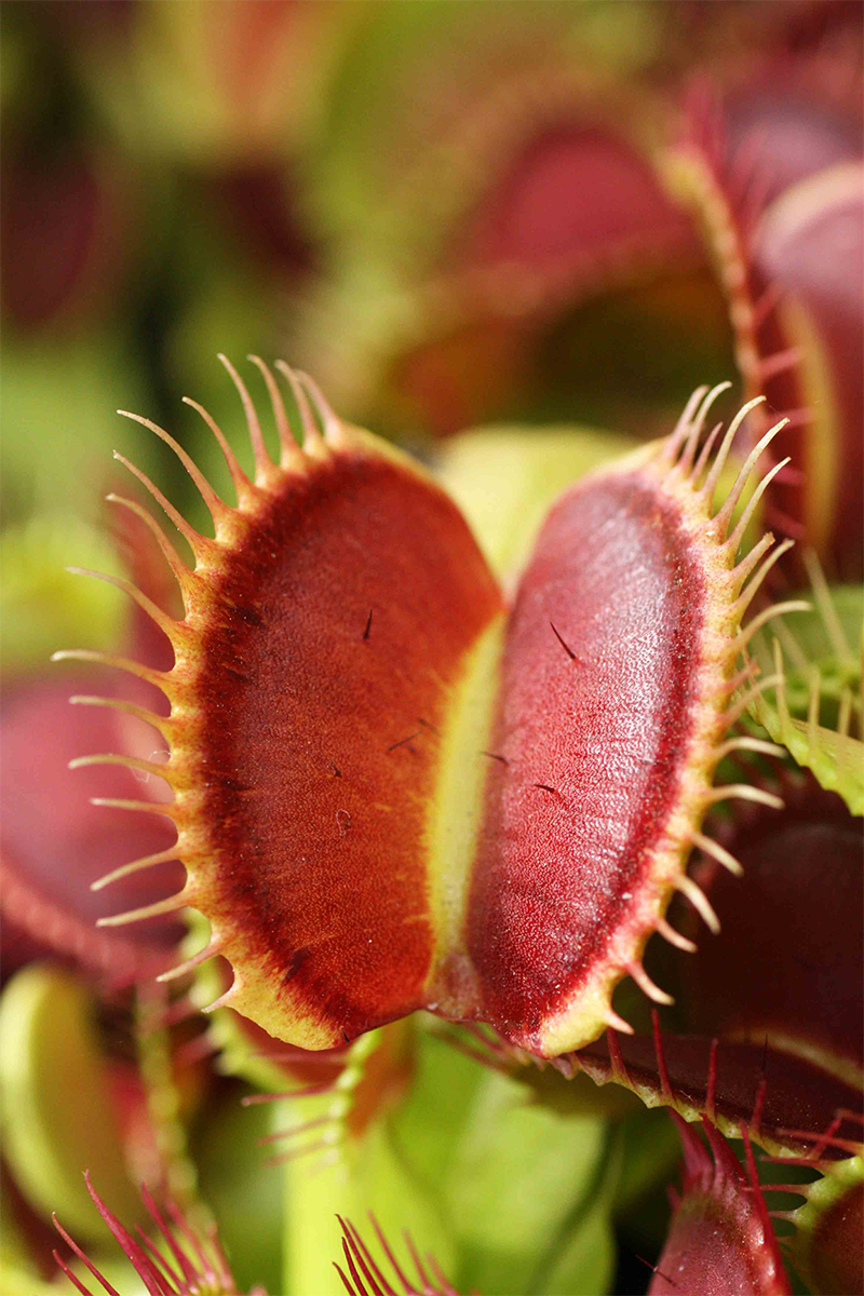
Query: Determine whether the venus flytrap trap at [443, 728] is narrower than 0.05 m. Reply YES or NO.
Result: YES.
